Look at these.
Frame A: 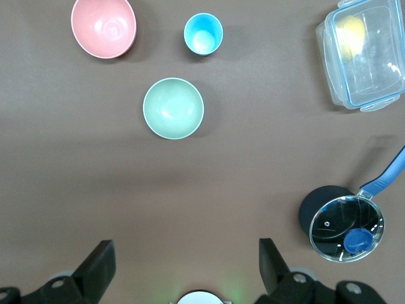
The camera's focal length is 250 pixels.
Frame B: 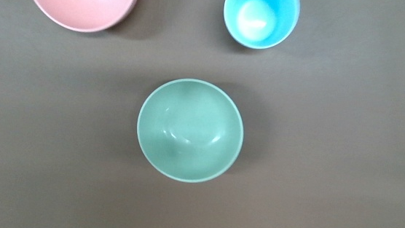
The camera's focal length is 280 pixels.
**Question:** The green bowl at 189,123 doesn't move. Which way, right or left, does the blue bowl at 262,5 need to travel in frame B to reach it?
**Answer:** left

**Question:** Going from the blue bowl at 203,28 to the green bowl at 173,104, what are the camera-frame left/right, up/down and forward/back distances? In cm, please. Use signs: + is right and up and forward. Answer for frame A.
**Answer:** (-7.1, -16.1, 4.4)

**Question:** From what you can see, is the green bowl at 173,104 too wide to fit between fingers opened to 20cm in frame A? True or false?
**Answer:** false

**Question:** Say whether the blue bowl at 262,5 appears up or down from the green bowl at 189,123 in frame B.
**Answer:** up

